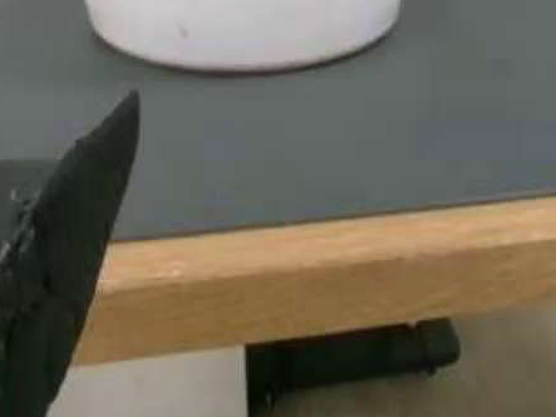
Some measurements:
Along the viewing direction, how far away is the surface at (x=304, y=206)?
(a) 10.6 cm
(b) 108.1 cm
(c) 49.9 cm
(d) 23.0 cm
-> d
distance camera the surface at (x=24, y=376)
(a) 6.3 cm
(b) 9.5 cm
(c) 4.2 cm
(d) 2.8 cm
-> b
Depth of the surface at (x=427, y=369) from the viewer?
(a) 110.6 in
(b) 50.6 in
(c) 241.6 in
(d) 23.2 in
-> b
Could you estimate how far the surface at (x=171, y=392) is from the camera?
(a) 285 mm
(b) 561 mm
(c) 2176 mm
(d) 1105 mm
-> d
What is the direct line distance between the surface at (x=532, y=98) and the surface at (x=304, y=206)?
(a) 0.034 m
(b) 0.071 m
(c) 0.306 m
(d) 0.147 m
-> d
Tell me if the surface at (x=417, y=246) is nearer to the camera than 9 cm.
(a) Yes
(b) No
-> b
